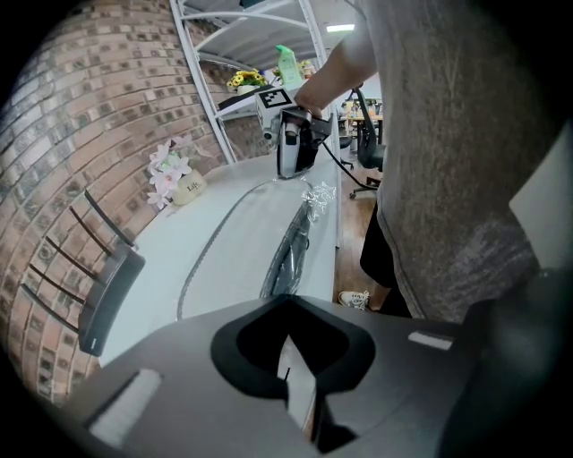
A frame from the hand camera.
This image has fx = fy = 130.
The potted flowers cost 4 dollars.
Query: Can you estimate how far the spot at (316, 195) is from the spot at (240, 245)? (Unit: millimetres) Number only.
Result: 145
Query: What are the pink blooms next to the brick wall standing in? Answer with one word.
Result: Pot
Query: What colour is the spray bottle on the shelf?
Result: The spray bottle is green.
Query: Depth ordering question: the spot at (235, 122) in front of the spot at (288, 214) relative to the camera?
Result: No
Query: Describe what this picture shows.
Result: A wide-angle view from a gripper shows a white table beside a brick wall, with a black router, potted flowers and clear plastic on it, while a person stands on the right holding a device.
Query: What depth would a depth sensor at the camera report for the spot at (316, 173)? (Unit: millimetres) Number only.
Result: 289
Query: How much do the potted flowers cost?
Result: 4 dollars
